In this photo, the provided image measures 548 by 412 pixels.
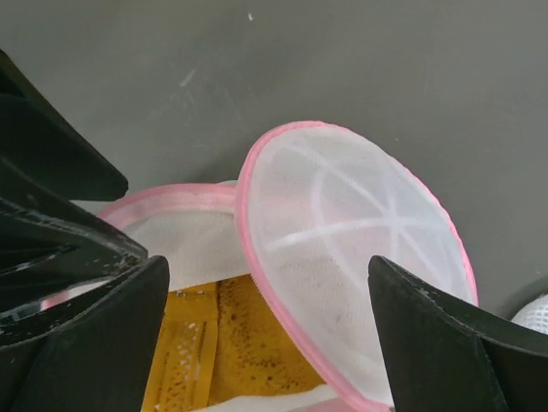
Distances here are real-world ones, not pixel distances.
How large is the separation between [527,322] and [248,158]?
0.201m

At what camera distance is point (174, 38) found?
27.0 cm

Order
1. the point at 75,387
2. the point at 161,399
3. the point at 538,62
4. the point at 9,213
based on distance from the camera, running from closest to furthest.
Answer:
the point at 75,387 < the point at 9,213 < the point at 161,399 < the point at 538,62

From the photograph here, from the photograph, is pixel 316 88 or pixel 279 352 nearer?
pixel 279 352

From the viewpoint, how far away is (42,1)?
10.86 inches

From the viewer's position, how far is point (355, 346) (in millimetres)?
156

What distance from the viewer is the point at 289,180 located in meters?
0.186

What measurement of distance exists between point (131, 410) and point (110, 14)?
0.870ft

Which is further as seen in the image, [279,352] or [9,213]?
[279,352]

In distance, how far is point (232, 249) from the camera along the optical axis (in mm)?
186

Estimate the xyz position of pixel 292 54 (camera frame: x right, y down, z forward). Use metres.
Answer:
(0.013, -0.104, 0.265)

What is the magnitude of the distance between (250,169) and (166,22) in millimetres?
156

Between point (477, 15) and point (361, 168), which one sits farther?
point (477, 15)

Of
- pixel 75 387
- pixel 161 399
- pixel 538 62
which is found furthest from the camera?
pixel 538 62

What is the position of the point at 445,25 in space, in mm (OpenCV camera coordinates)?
(117, -122, 259)

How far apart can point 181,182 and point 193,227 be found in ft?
0.287

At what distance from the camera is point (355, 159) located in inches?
8.33

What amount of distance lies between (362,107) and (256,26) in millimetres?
92

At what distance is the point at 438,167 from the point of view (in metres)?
0.259

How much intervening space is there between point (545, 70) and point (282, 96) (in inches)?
6.99

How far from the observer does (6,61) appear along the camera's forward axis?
0.140 meters

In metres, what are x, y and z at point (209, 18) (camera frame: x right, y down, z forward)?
(-0.045, -0.131, 0.269)

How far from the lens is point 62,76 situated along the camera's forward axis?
0.900 ft
